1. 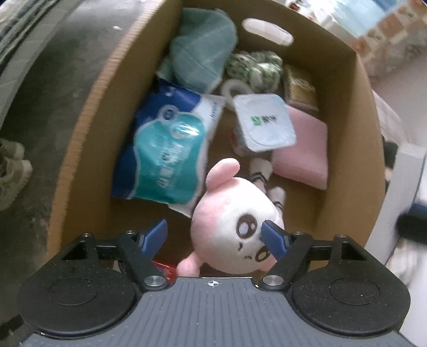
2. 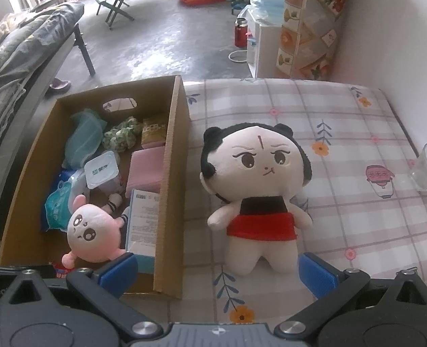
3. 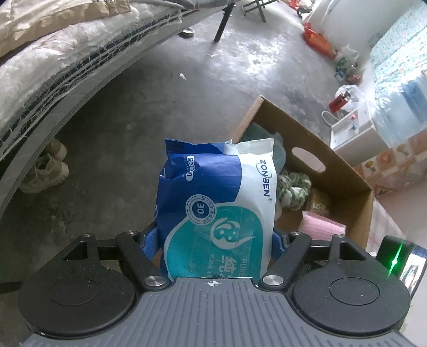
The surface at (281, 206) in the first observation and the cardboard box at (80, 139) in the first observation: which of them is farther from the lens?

The surface at (281, 206) in the first observation is farther.

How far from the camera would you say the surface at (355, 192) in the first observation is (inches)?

Roughly 7.7 in from the viewpoint.

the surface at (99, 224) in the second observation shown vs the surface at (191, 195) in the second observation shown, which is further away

Farther: the surface at (191, 195) in the second observation shown

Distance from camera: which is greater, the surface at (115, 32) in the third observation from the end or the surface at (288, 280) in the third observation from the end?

The surface at (115, 32) in the third observation from the end lies farther out.

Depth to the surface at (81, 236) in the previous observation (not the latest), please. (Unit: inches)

12.9 in from the camera.

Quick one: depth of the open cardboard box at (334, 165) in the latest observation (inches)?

The open cardboard box at (334, 165) in the latest observation sits about 12.4 in away.

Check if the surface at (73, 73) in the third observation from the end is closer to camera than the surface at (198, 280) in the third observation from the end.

no

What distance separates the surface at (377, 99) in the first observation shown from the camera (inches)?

The depth is 14.3 in.

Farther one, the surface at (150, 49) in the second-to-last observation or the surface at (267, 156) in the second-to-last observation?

the surface at (150, 49) in the second-to-last observation

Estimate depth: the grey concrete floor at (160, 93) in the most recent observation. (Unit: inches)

Around 33.2 in.

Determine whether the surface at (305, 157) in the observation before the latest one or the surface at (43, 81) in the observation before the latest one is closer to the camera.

I'd say the surface at (305, 157) in the observation before the latest one.

